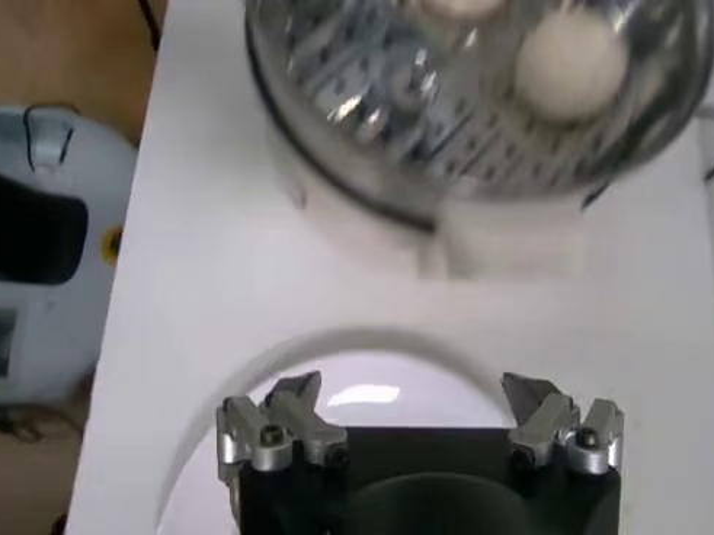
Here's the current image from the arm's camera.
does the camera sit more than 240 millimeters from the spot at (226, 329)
yes
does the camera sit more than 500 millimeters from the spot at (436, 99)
no
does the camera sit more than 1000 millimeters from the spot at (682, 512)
no
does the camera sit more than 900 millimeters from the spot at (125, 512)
no
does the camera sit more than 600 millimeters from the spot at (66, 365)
yes
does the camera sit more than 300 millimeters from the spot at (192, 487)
yes
